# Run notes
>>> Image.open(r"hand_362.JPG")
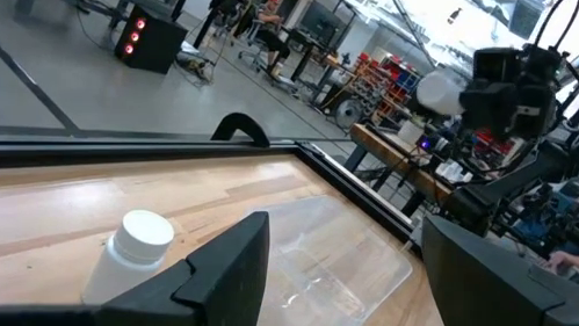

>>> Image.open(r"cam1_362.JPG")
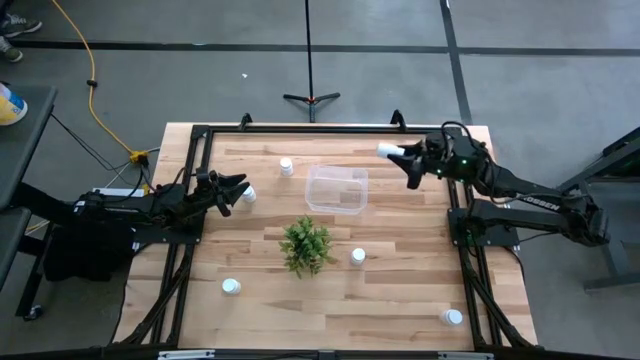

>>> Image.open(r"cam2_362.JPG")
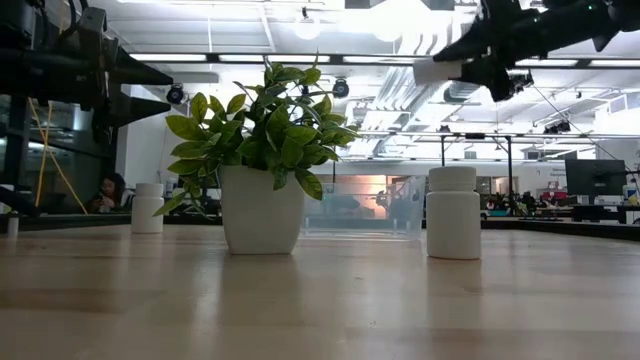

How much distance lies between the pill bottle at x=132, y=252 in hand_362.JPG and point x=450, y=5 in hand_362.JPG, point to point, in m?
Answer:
4.77
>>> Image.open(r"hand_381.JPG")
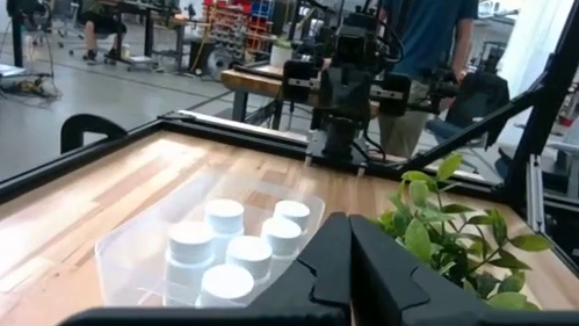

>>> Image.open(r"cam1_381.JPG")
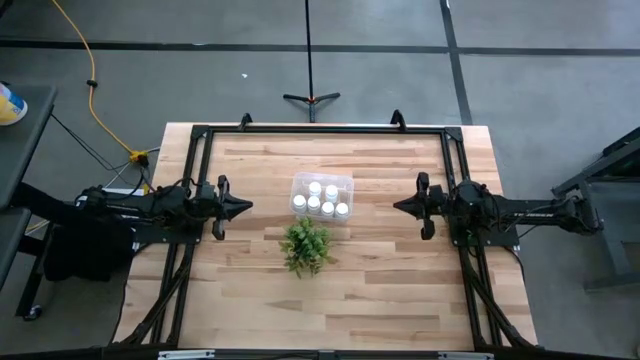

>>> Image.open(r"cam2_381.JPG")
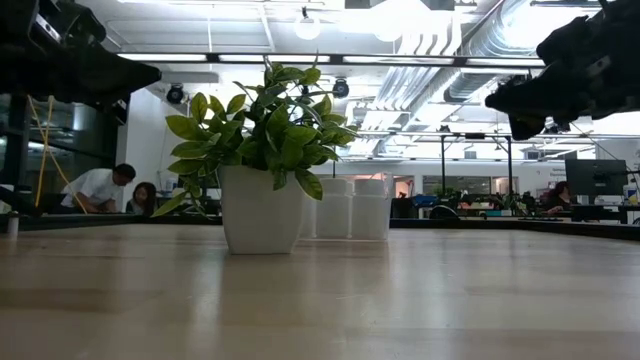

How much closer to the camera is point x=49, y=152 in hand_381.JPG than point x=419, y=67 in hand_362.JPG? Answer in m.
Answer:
1.73
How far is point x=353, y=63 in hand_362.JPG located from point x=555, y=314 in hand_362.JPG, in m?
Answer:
4.83
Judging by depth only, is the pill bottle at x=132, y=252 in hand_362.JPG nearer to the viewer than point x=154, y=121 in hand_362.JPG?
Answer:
yes
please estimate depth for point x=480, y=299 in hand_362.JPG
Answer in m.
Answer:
0.07
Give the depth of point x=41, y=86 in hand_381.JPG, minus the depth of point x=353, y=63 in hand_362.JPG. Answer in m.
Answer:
-0.97
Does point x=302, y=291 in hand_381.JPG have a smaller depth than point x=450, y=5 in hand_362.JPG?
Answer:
yes
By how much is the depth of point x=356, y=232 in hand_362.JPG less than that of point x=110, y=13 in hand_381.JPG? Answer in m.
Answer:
3.87
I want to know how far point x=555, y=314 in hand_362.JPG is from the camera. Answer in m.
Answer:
0.05
